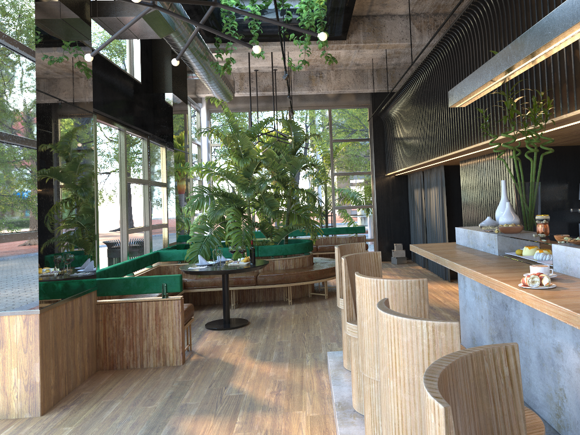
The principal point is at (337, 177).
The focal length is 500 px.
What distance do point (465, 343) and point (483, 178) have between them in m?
3.03

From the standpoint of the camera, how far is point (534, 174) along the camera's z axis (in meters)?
3.95

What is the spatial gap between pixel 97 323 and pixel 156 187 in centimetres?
330

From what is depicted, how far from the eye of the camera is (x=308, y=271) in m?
7.42

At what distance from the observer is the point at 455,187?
8.99m

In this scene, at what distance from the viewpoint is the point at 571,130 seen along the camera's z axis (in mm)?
4494

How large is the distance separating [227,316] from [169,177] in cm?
262

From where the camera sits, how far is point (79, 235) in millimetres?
4436

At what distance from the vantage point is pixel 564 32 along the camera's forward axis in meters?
2.60

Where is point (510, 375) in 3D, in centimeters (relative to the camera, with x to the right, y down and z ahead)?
(43, 49, 124)

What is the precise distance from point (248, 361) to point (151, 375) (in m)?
0.87

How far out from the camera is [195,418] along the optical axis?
3553mm

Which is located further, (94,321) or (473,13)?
(473,13)

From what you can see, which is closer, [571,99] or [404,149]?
[571,99]

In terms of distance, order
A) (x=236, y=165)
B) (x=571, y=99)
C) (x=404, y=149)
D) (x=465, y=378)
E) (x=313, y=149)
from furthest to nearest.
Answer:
(x=313, y=149) → (x=404, y=149) → (x=236, y=165) → (x=571, y=99) → (x=465, y=378)

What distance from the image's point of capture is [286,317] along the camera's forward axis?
21.5 ft

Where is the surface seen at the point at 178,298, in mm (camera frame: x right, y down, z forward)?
(-1513, 1150, 4781)

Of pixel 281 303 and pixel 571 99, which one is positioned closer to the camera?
pixel 571 99

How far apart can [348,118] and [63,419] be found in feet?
31.1

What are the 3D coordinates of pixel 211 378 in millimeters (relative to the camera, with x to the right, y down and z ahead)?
(-1095, 1744, 4367)

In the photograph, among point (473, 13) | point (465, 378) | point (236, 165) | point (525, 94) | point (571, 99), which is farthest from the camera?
point (236, 165)

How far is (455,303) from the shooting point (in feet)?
22.8

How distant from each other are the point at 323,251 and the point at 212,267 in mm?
5549
